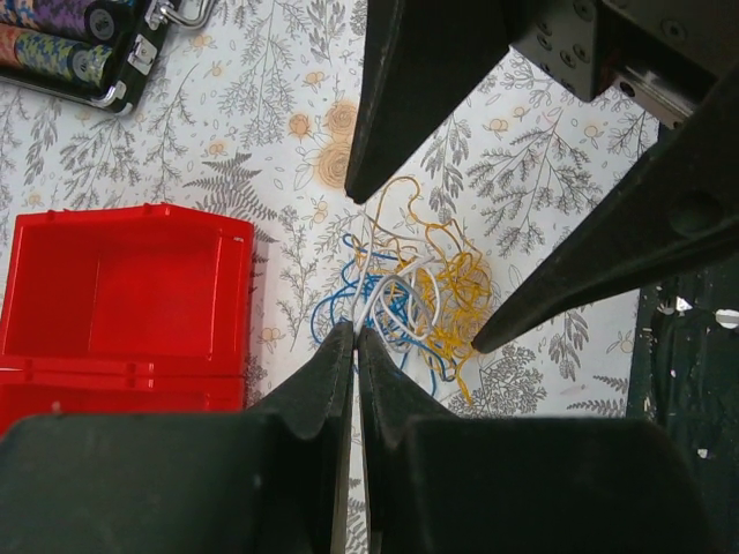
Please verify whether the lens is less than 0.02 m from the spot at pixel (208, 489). no
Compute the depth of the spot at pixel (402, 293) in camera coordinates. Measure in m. approx. 0.350 m
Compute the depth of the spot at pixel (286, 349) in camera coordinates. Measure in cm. approx. 36.6 cm
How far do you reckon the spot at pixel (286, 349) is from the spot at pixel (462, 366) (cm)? approx. 13.9 cm
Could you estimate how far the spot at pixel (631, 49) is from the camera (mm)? approx. 128 mm
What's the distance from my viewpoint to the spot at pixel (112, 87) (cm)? approx. 40.5 cm
